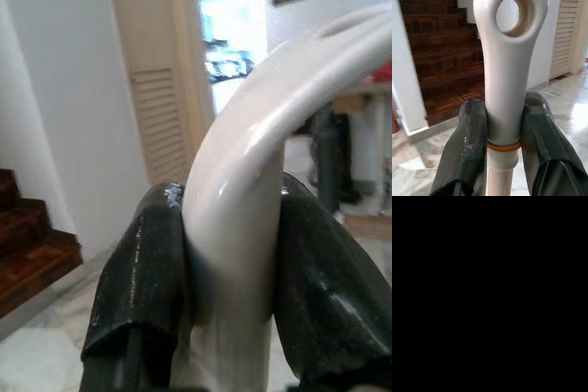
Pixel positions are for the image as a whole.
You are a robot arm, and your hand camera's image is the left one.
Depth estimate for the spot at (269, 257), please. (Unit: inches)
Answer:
2.7 inches
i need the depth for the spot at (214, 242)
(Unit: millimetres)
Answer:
65 millimetres
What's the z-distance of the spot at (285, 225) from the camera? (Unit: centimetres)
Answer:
6.8 centimetres
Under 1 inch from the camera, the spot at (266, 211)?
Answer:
No
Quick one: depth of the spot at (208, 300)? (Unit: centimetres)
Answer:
7.3 centimetres
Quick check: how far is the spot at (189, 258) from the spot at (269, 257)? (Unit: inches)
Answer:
0.6 inches
